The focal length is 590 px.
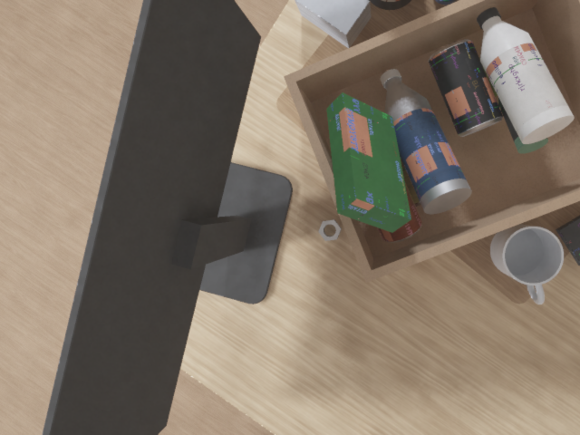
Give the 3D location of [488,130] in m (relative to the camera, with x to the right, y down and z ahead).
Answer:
(0.314, -0.137, 0.925)

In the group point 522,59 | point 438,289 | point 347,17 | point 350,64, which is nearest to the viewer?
point 522,59

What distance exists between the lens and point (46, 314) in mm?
1982

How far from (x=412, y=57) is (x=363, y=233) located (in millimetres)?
289

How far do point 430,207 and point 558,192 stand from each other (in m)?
0.19

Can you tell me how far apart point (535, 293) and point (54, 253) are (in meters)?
1.57

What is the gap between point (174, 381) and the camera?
878 millimetres

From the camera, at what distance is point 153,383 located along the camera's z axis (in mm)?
781

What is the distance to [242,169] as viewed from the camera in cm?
98.3

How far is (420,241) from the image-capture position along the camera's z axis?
3.040 ft

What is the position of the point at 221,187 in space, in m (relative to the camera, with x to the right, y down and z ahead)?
(-0.098, -0.044, 0.858)

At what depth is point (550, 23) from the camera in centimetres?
86.2

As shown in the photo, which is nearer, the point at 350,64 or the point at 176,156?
the point at 176,156

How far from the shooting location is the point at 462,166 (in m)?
0.93

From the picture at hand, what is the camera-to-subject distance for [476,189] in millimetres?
930

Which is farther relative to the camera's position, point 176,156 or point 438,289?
point 438,289

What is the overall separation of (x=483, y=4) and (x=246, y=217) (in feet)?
1.57
